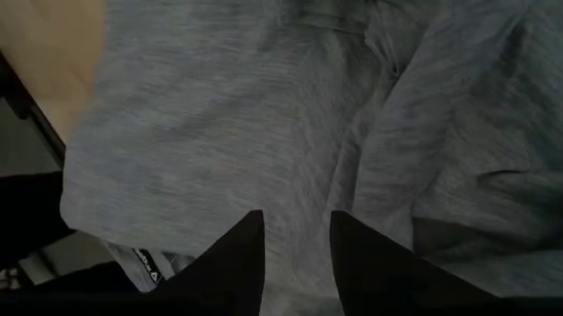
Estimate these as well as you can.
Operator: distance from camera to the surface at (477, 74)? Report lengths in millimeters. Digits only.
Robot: 121
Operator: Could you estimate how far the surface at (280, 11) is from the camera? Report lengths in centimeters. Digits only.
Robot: 15.1
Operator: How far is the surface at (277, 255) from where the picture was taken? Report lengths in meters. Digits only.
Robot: 0.175
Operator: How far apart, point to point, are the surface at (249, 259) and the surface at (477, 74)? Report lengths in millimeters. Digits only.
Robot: 105
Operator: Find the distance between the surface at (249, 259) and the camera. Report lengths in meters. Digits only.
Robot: 0.072
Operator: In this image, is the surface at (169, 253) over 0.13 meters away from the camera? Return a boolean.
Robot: true
